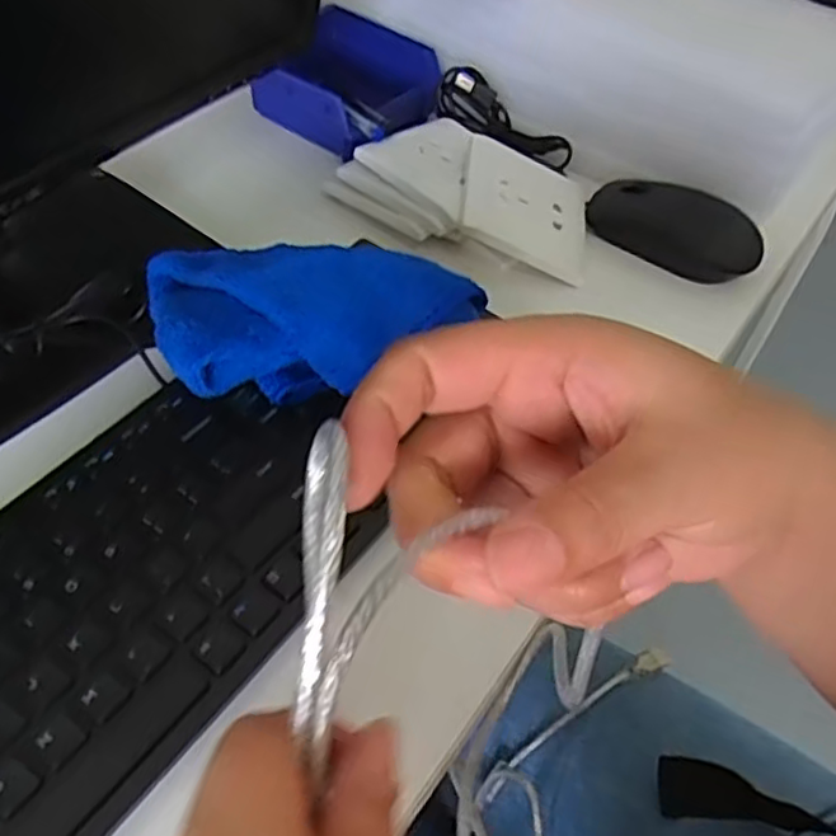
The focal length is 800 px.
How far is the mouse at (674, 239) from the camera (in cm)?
50.7
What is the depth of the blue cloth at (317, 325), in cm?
37.7
